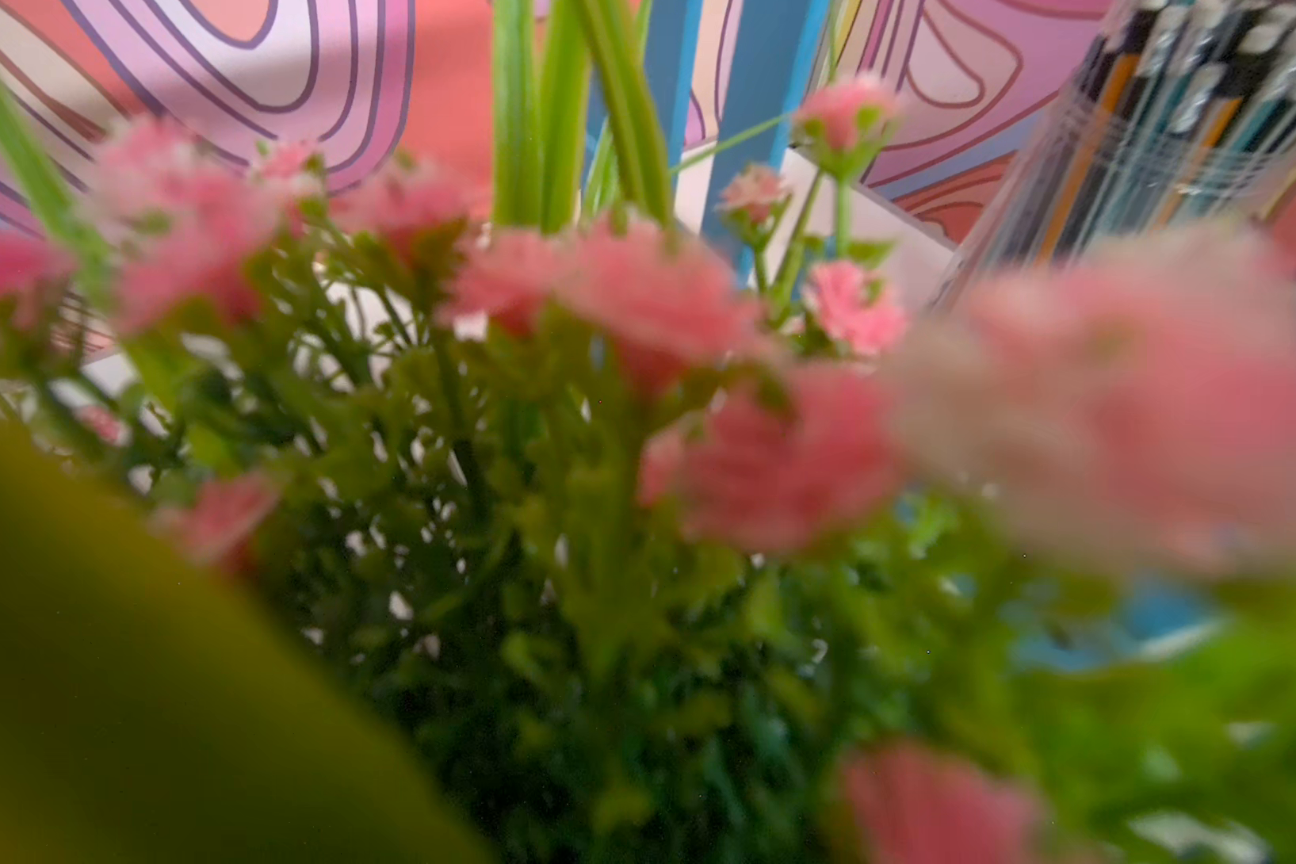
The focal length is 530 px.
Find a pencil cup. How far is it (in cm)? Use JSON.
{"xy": [1102, 178], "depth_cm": 22.4}
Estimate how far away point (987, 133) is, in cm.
42.5
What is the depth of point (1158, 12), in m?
0.199
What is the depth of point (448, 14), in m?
0.357
